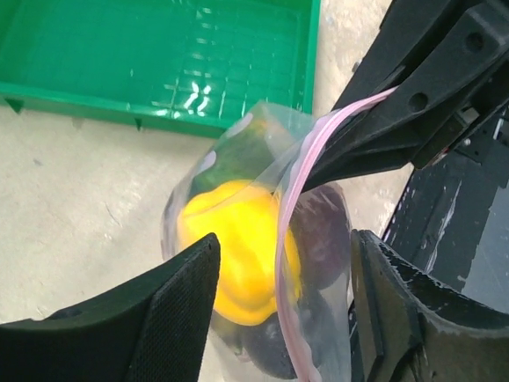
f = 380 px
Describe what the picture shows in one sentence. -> A clear plastic bag with a pink strip along its edge, holding a bright yellow item and some darker ones, is held by a black gripper above a pale speckled surface, with a green crate behind it and another pair of black gripper fingers at the bottom edge.
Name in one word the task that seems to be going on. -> Bagging
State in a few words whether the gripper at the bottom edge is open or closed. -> Partly open
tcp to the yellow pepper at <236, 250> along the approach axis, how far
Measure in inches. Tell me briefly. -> 1.0 inches.
